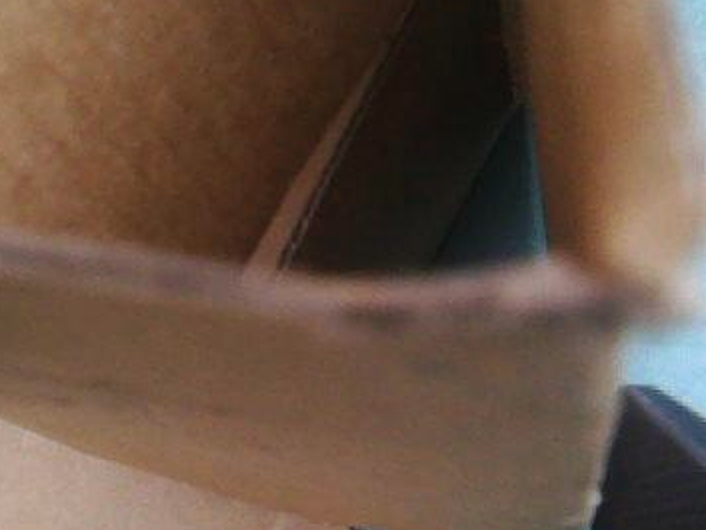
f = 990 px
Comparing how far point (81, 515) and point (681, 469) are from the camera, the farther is point (81, 515).
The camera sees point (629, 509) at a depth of 11.9 cm.
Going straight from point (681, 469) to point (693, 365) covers 11.0 cm.
